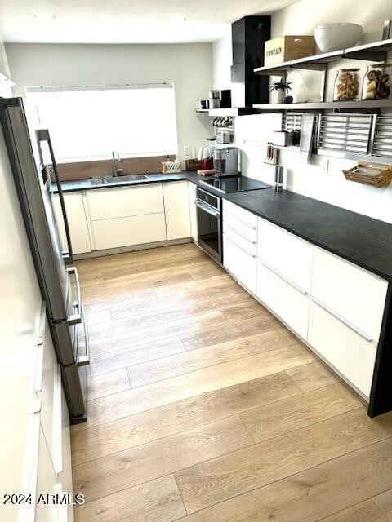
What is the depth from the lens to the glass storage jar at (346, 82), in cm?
238.7
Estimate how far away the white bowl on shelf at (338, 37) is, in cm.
234.6
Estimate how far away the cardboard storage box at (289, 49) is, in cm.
279.3
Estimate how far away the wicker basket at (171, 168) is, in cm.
482.4
